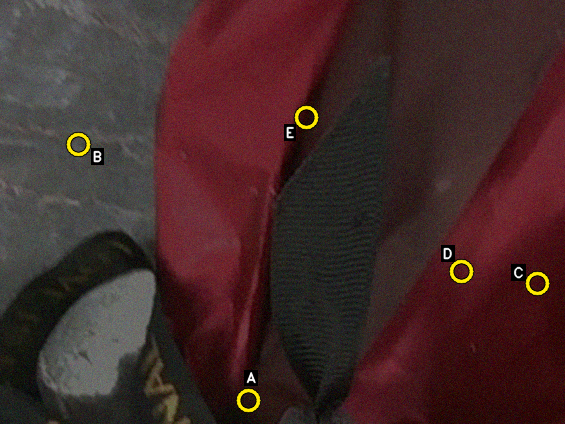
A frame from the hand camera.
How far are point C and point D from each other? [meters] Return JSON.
{"estimate_m": 0.022}
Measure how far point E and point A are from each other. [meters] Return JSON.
{"estimate_m": 0.080}
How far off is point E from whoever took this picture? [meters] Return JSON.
{"estimate_m": 0.227}
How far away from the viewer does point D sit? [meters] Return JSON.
{"estimate_m": 0.225}
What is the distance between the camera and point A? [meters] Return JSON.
{"estimate_m": 0.220}
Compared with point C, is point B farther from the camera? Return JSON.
{"estimate": true}
